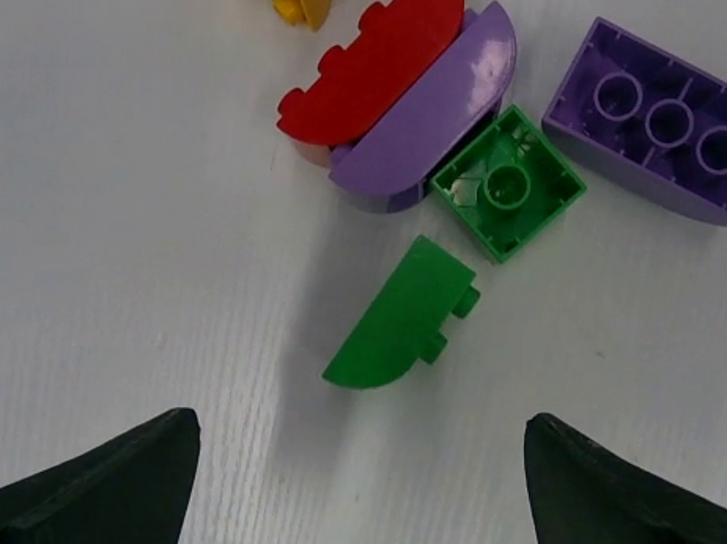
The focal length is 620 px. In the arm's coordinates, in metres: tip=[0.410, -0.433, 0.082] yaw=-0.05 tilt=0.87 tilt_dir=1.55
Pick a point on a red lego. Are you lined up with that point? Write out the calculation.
Red lego: pixel (405, 35)
Spot straight below the gripper: (367, 406)
Offset right in the picture ≈ 0.012 m
Offset up in the picture ≈ 0.102 m
Picture right, in the arm's axes = (cos(yaw), sin(yaw)) = (cos(-0.05), sin(-0.05)) = (0.999, -0.050)
Picture up, in the arm's axes = (-sin(yaw), cos(yaw)) = (0.050, 0.999)
Move = offset right * picture right + offset up * picture up = 0.012 * (0.999, -0.050) + 0.102 * (0.050, 0.999) = (0.017, 0.101) m
Target = tip + move = (0.410, -0.433) + (0.017, 0.101) = (0.427, -0.332) m
Length of the move = sqrt(0.017^2 + 0.101^2) = 0.102 m
Lined up (within 0.02 m)? 0.102 >= 0.02, so no
